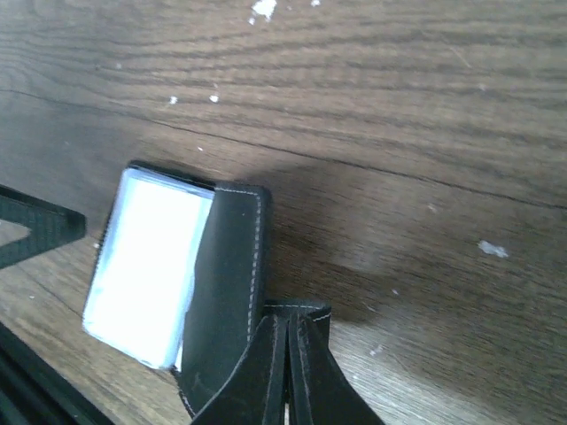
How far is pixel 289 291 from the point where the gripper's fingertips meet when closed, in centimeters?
6.6

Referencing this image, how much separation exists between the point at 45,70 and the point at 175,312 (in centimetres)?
26.0

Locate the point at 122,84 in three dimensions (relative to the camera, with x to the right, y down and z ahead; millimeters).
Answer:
(-112, -90, 242)

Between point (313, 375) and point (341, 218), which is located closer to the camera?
point (313, 375)

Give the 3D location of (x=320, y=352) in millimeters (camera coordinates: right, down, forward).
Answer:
(8, 29, 71)

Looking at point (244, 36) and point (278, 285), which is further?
point (244, 36)

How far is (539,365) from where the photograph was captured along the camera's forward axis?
11.5cm

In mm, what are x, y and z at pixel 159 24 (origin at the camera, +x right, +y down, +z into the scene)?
(-83, -128, 232)

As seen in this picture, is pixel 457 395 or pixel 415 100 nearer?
pixel 457 395

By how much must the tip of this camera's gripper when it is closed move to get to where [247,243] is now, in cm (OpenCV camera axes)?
(-1.4, -2.3, 2.8)

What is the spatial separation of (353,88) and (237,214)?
8.3cm

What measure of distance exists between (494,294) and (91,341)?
229mm

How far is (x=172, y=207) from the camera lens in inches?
7.17

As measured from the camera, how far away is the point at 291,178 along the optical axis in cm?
16.9

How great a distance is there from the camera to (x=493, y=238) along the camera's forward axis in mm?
126

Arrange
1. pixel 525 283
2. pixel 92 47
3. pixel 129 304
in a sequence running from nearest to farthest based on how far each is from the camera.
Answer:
pixel 525 283 < pixel 129 304 < pixel 92 47

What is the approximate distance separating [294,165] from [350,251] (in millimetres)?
50

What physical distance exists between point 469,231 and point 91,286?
0.20m

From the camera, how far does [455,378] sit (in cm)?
12.6

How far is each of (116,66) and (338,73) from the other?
17.4 cm

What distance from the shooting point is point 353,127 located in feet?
0.52

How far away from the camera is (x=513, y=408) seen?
0.12 metres

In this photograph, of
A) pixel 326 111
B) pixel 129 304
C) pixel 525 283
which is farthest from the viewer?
pixel 129 304

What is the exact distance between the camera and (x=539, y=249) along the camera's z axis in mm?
119

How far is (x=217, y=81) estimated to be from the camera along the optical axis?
0.656ft

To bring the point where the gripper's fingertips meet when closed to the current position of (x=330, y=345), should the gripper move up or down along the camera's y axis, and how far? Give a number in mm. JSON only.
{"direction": "down", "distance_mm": 23}

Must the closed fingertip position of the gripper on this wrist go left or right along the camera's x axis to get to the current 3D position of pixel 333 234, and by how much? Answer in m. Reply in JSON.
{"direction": "right", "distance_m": 0.022}
